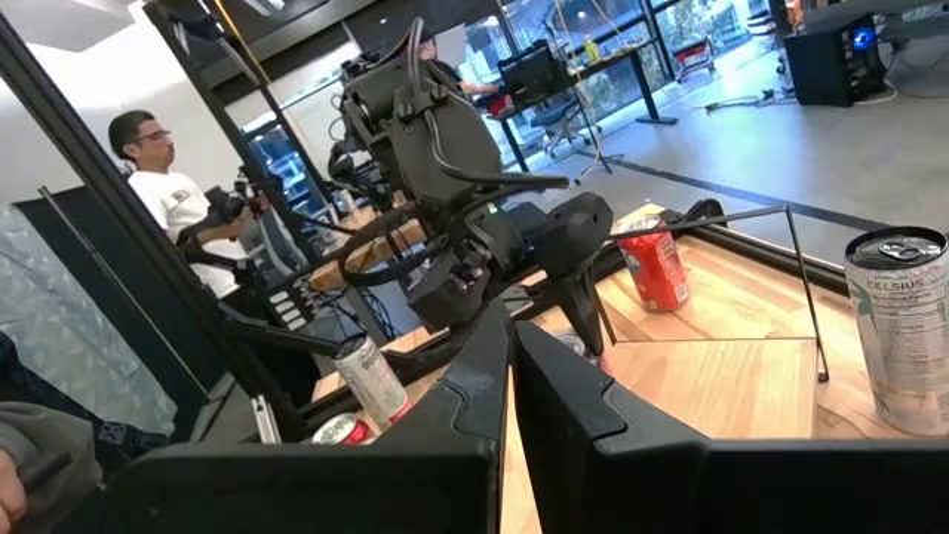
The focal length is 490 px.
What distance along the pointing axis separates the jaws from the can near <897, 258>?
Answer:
190 millimetres
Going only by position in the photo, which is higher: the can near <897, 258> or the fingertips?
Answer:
the can near <897, 258>
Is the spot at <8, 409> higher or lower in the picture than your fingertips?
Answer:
lower
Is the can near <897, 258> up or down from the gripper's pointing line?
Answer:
down
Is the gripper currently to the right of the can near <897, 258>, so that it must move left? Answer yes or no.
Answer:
no
